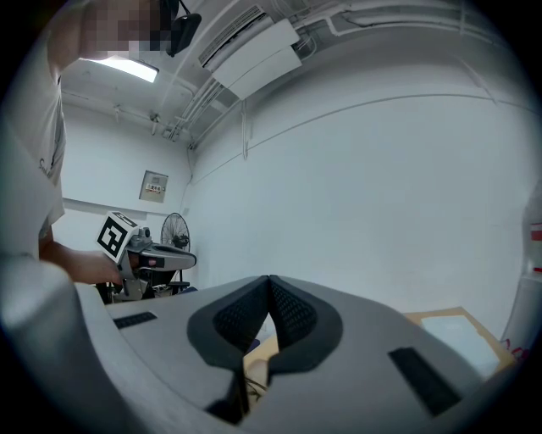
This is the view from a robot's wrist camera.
Point (157, 210) has a depth from the camera of 6 feet.
Seen from the camera, of point (158, 250) and point (207, 136) the further one is point (207, 136).
When point (267, 328) and point (200, 180) are compared by camera distance, the farther is point (200, 180).
The distance from the camera to point (164, 225) is 5 feet.
Seen from the camera, point (268, 262) lies at a depth of 3 feet.
